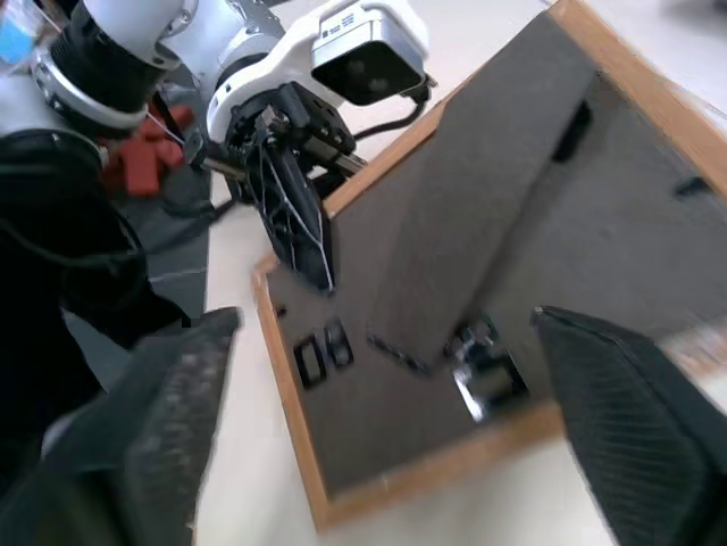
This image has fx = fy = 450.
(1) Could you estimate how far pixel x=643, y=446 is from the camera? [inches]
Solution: 2.5
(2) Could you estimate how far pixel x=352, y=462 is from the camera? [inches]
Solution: 6.7
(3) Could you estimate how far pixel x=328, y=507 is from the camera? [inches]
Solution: 6.8
